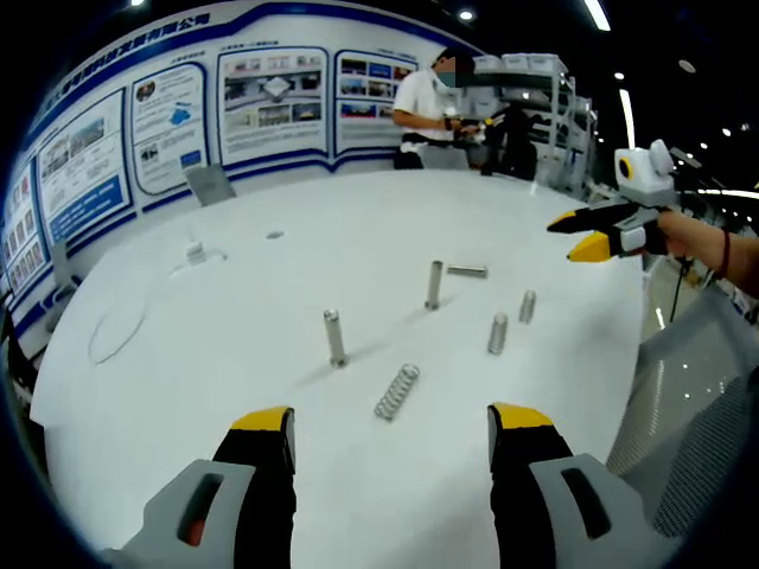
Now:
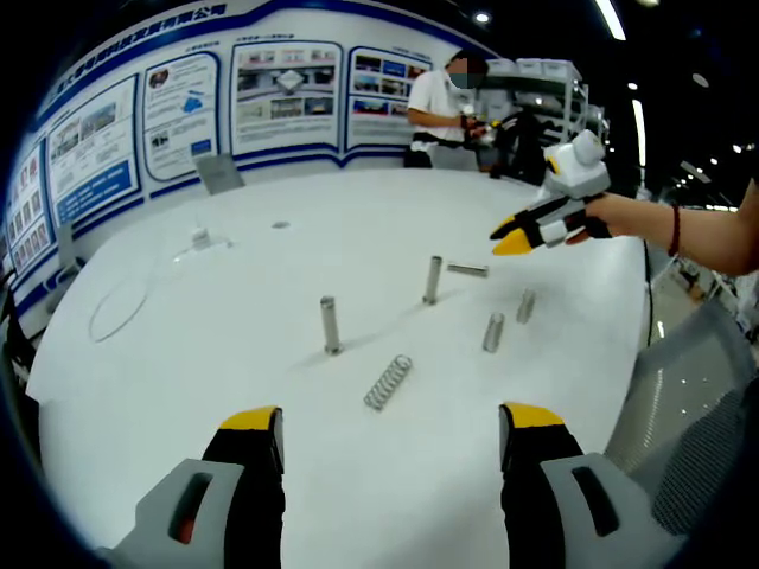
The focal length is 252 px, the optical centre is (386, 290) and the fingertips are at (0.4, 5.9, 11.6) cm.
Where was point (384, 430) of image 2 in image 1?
[394, 440]
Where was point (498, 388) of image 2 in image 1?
[503, 390]
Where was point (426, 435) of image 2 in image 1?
[437, 442]
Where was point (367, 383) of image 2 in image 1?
[375, 394]
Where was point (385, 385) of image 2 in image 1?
[394, 395]
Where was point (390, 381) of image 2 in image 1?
[399, 390]
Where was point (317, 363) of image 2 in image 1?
[323, 376]
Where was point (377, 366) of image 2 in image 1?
[385, 377]
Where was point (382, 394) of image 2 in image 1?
[392, 404]
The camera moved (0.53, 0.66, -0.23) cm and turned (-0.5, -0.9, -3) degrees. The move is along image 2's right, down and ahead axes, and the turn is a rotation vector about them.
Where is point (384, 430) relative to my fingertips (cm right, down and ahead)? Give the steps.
Same point in image 1: (394, 440)
Lens distortion: too large to triangulate
Depth by eye ≈ 16.4 cm
Right of the camera ≈ -0.1 cm
Down from the camera ≈ 10.3 cm
From the fingertips = (right, down, depth) - fingertips = (-0.1, 10.3, 16.4) - (0.4, 5.9, 11.6) = (-0.5, 4.4, 4.8) cm
Between the fingers? no
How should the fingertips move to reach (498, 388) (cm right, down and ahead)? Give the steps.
Same point in image 1: (503, 390)
Lens distortion: too large to triangulate
Depth by eye ≈ 19.5 cm
Right of the camera ≈ 10.0 cm
Down from the camera ≈ 8.6 cm
From the fingertips = (right, down, depth) - fingertips = (10.0, 8.6, 19.5) - (0.4, 5.9, 11.6) = (9.6, 2.7, 7.9) cm
Between the fingers? no
